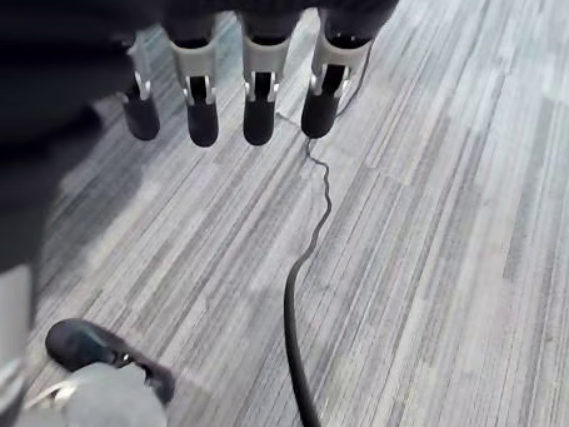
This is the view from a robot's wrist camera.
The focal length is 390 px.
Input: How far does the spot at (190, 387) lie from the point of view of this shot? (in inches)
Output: 20.9
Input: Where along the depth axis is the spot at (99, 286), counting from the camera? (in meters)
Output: 0.552
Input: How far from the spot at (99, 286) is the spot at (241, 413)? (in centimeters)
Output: 27.3
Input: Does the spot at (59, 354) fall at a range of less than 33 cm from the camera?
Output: no
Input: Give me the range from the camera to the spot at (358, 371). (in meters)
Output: 0.598
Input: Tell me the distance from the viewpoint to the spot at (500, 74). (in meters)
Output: 0.966
